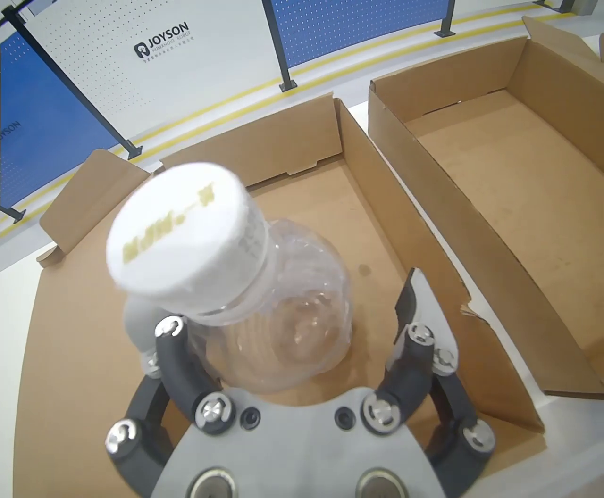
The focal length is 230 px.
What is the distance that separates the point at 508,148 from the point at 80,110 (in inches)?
101.64

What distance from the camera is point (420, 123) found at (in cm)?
27.9

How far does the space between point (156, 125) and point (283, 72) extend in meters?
1.185

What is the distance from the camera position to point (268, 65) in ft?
5.776

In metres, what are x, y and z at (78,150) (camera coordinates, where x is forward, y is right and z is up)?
(1.840, -1.922, 0.950)

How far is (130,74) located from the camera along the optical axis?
1.539 metres

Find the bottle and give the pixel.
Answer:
[292, 325]

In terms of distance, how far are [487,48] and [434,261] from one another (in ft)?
0.918

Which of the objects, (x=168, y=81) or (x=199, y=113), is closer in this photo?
(x=168, y=81)

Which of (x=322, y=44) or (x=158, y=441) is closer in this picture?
(x=158, y=441)

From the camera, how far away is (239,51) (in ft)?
5.342

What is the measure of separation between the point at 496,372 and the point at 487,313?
7.3 cm

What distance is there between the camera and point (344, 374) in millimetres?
185

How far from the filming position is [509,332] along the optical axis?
167mm

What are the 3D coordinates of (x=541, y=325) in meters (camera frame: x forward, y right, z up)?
(0.130, 0.154, -0.042)

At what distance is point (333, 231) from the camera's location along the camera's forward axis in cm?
24.1

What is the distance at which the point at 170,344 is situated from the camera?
7.9 cm

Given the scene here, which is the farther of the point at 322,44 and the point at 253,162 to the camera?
the point at 322,44
